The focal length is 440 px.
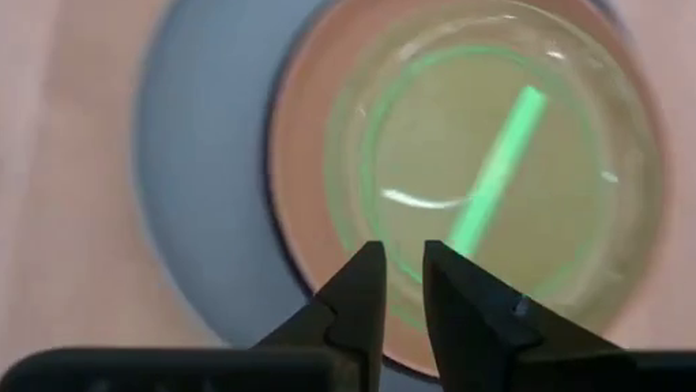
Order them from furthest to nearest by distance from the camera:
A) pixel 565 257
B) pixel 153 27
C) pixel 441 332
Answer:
1. pixel 153 27
2. pixel 565 257
3. pixel 441 332

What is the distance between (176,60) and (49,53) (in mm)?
66

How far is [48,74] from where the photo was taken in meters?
0.224

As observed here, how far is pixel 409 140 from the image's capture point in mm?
196

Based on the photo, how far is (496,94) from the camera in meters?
0.203

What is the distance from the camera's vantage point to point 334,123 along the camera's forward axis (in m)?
0.182

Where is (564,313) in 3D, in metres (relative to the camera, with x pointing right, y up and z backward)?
(0.098, -0.053, -0.197)

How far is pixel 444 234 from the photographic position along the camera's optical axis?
0.195 metres

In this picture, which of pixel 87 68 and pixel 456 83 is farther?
pixel 87 68

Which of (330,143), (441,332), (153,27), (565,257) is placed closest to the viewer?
(441,332)

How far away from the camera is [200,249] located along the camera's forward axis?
0.214m

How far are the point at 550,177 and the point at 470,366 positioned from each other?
0.159 metres

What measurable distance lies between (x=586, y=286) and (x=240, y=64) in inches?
7.81

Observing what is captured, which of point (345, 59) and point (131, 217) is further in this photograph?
point (131, 217)

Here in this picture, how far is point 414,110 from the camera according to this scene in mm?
196

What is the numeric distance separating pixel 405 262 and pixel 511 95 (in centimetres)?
9.3

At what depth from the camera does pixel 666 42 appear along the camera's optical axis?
0.262 meters

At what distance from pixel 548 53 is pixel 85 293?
0.248 m

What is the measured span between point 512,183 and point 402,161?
5.5cm

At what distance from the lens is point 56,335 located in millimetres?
213

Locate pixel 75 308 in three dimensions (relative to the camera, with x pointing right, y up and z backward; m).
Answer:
(-0.130, -0.054, -0.215)

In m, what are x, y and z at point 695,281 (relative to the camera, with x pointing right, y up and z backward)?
(0.199, -0.049, -0.247)
